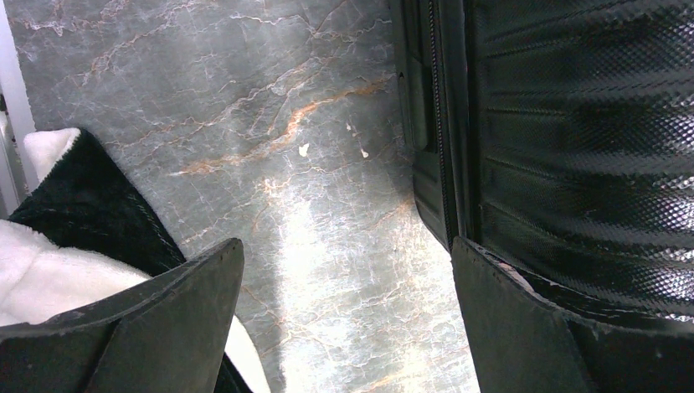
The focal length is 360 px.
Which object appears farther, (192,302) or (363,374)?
(363,374)

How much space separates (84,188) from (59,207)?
20mm

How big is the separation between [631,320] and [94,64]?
30.9 centimetres

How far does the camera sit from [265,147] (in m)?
0.276

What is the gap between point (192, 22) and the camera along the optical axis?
0.809 feet

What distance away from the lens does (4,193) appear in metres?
0.271

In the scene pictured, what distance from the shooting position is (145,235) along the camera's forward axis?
26.4cm

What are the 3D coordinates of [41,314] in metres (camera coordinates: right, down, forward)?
(-0.159, 0.062, 0.188)

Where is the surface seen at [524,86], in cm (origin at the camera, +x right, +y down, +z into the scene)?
(6.5, -4.0, 13.1)

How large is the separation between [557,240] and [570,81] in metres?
0.054

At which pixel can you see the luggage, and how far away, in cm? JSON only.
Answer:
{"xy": [576, 122], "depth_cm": 11.2}

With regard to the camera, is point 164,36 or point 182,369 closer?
point 182,369

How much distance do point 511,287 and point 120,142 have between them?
27.3 cm

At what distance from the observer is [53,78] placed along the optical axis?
0.801 feet

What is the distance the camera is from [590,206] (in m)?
0.114

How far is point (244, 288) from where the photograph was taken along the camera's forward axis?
304mm

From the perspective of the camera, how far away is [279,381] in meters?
0.334

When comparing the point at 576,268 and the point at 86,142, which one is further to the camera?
the point at 86,142
